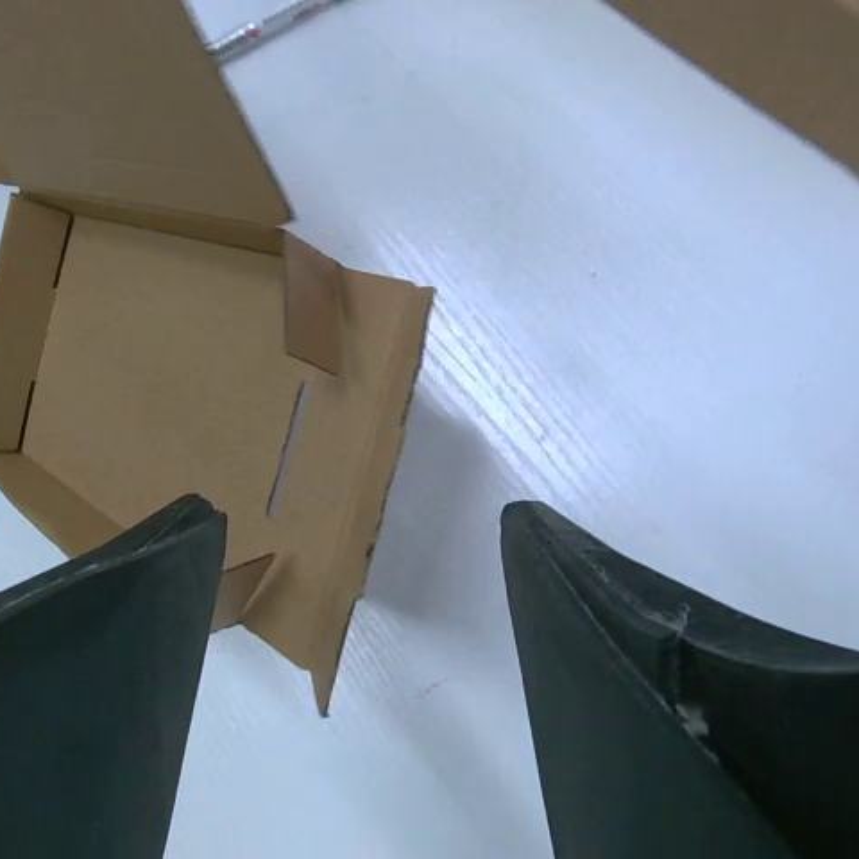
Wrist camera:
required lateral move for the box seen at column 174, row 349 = left
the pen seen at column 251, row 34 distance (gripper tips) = 33.3 centimetres
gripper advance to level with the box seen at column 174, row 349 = 12.5 centimetres
